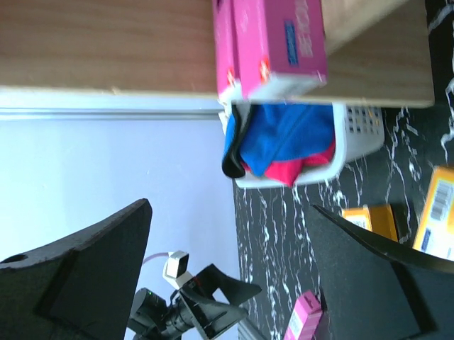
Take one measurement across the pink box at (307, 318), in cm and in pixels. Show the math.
Actual size ~ 4.9 cm
Edge pixels: (292, 313), (318, 322)
Size in the image = sqrt((318 - 292)**2 + (322 - 313)**2) = 28 px
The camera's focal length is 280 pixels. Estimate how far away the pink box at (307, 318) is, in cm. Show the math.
Distance = focal length * actual size / size in the image = 280 * 4.9 / 28 = 49.0 cm
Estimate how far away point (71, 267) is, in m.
0.077
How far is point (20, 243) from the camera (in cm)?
80.6
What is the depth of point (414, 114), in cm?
31.8
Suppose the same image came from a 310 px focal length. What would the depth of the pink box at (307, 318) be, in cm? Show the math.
Distance = focal length * actual size / size in the image = 310 * 4.9 / 28 = 54.2 cm
